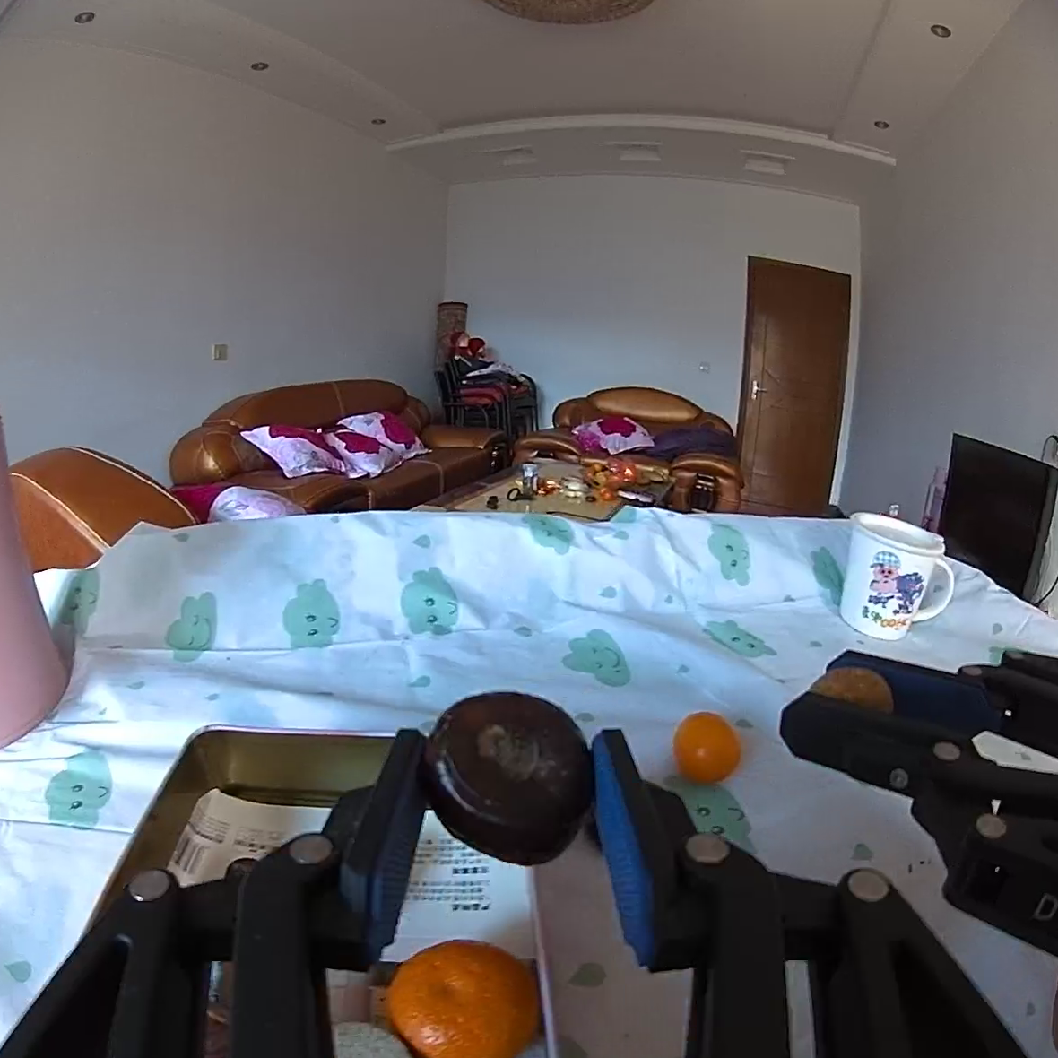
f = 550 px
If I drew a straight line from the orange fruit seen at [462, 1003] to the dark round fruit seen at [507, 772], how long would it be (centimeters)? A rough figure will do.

8 centimetres

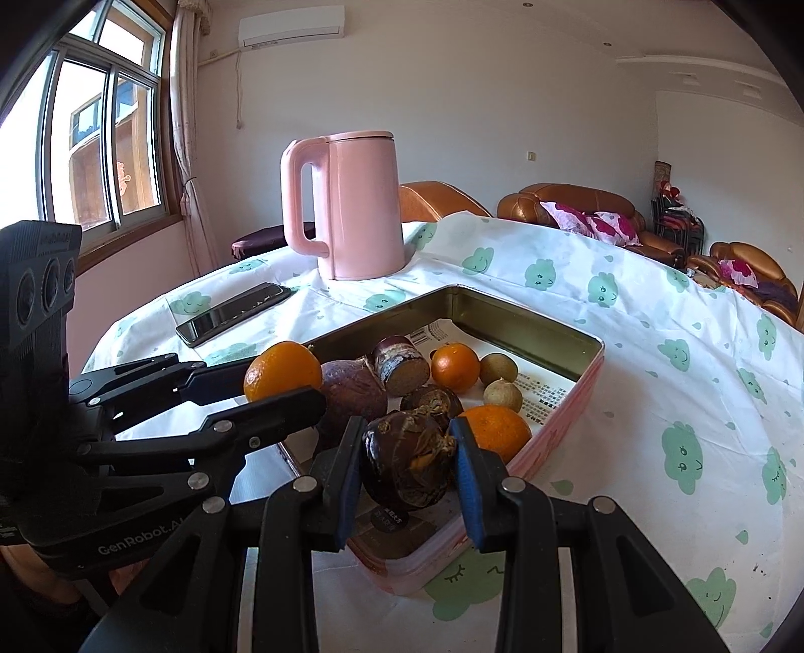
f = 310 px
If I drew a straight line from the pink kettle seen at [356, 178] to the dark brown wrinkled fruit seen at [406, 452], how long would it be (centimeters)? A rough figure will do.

38 centimetres

